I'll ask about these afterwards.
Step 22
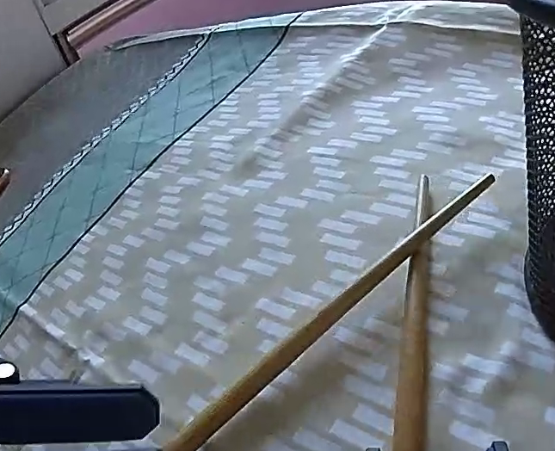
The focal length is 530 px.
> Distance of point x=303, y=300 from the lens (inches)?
6.9 inches.
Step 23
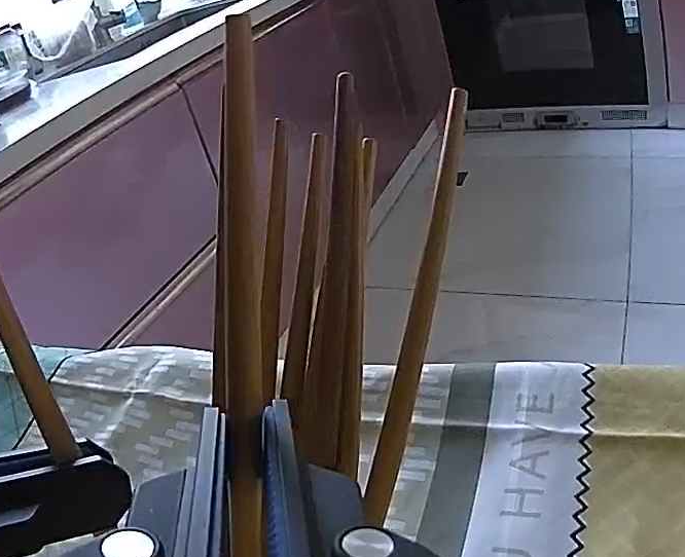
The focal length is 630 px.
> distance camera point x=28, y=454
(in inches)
5.2 inches.
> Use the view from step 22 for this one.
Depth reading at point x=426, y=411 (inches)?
5.1 inches.
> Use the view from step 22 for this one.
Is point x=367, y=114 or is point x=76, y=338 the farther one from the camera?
Point x=367, y=114.
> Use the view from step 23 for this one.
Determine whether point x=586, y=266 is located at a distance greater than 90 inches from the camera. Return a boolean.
False
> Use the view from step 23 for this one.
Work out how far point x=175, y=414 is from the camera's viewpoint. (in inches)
14.0 inches.
